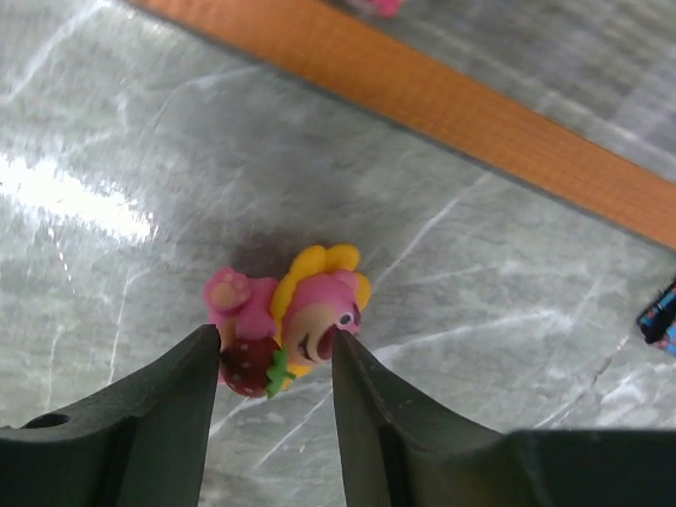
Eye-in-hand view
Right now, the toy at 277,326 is 0.7 centimeters from the gripper tips.
